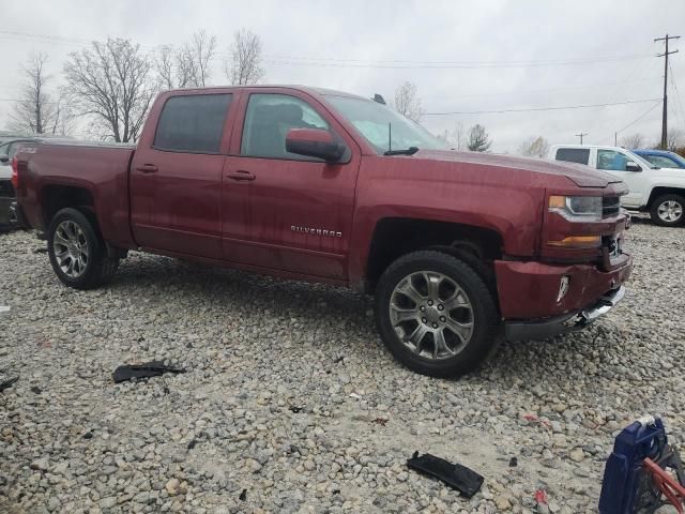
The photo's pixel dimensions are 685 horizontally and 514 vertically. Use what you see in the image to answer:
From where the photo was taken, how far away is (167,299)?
5422 millimetres

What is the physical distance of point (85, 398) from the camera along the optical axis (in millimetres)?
3438

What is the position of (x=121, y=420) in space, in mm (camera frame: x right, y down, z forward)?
(-1242, 917, 3193)

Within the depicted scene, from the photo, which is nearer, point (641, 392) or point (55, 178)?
point (641, 392)

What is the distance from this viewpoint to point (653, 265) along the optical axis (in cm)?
777

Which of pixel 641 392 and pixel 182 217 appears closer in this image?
pixel 641 392

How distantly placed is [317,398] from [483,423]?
0.99m

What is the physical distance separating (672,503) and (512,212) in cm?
169

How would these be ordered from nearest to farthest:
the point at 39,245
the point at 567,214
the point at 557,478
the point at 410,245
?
1. the point at 557,478
2. the point at 567,214
3. the point at 410,245
4. the point at 39,245

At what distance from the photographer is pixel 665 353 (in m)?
4.33

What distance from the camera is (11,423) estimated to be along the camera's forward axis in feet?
10.2

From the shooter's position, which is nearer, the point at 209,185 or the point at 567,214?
the point at 567,214

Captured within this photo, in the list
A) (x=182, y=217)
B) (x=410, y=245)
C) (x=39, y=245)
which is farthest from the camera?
(x=39, y=245)

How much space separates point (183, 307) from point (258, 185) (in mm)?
1575

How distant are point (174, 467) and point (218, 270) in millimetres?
3768

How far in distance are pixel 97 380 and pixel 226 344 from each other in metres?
0.96

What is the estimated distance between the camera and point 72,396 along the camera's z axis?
136 inches

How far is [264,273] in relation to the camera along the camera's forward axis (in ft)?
14.6

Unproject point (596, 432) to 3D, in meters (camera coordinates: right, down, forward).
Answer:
(1.43, 0.98, 3.20)

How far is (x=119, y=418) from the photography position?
3215 millimetres

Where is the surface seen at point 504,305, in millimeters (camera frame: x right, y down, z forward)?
(973, 292, 3412)

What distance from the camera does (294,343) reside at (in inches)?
172

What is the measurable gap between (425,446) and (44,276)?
5007 millimetres
